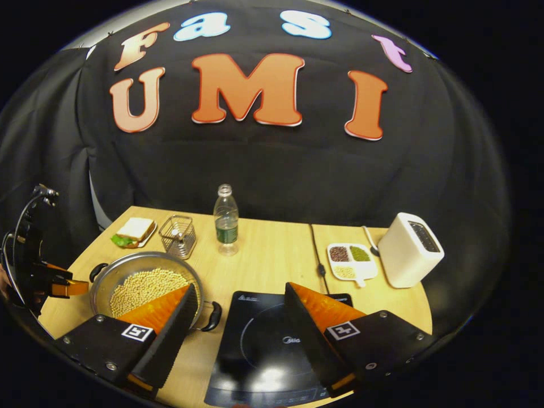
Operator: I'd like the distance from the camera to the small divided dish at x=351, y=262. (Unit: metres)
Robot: Its depth is about 0.490 m.
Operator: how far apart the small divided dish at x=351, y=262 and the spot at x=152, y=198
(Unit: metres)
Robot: Estimated: 0.847 m.
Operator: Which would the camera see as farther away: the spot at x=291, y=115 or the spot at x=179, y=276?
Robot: The spot at x=291, y=115, by depth.
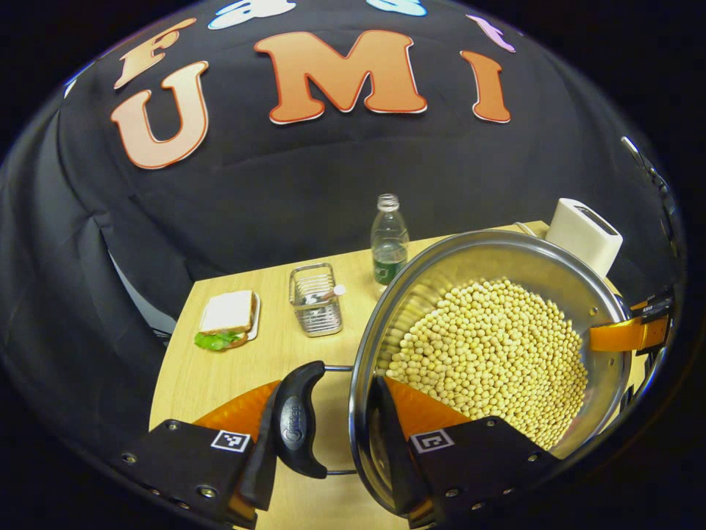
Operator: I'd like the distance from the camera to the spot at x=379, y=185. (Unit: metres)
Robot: Its depth is about 0.548 m.
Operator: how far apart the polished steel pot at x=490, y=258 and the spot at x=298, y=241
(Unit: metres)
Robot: Estimated: 0.524 m.
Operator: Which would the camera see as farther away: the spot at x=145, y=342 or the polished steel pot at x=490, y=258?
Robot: The spot at x=145, y=342, by depth.
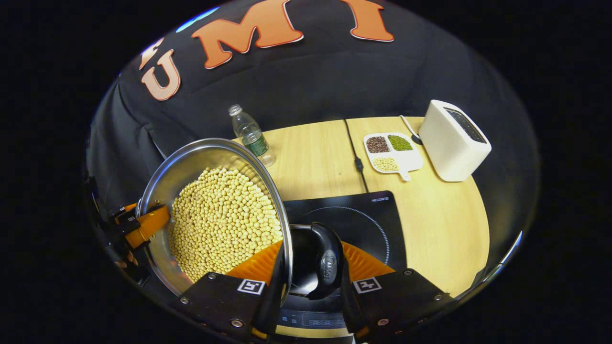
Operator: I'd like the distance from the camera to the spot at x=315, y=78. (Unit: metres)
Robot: Its depth is about 0.375 m.
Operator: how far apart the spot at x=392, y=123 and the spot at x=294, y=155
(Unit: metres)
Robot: Estimated: 0.347 m.
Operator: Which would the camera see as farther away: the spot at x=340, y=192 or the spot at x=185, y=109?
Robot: The spot at x=185, y=109, by depth.
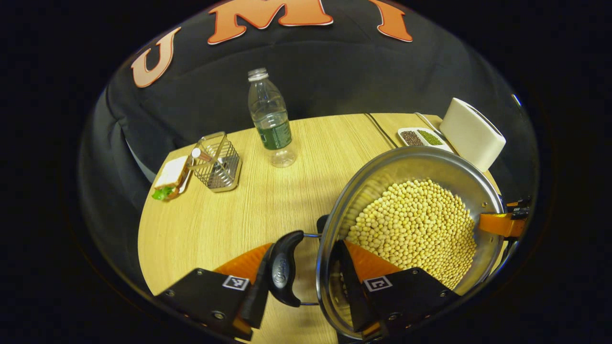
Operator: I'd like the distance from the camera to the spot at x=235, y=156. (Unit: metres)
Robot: Its depth is about 0.295 m.
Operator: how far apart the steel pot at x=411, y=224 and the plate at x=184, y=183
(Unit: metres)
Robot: Estimated: 0.469 m.
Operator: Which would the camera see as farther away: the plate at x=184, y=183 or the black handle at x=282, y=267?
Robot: The plate, by depth.
